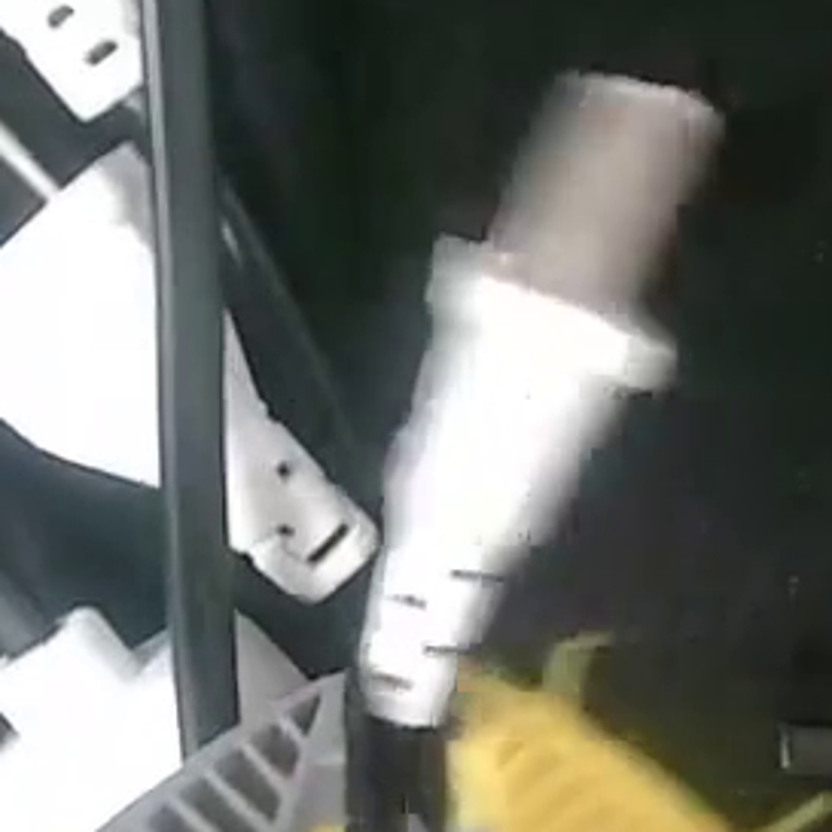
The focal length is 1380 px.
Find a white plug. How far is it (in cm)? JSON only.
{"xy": [458, 498], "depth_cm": 11.6}
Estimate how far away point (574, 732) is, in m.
0.12
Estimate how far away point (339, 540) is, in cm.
11.5
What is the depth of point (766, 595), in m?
0.13
